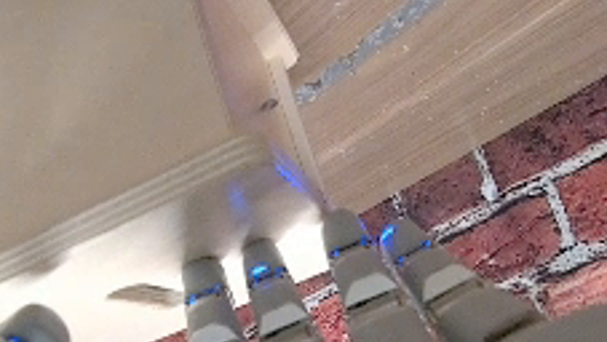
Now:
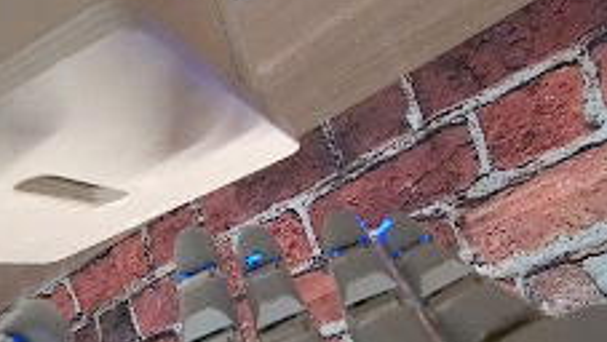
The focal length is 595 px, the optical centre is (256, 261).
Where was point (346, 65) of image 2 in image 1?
[418, 142]
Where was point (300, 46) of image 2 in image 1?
[374, 127]
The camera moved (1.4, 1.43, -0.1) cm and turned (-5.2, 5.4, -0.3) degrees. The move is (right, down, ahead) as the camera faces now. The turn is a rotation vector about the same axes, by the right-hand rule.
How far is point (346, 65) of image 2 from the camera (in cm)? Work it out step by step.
Same point in image 1: (418, 142)
Lens distortion: small, but non-square pixels can throw off triangulation
Estimated depth: about 49.5 cm
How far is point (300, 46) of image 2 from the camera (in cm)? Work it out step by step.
Same point in image 1: (374, 127)
Lens distortion: small, but non-square pixels can throw off triangulation
Estimated depth: about 43.5 cm
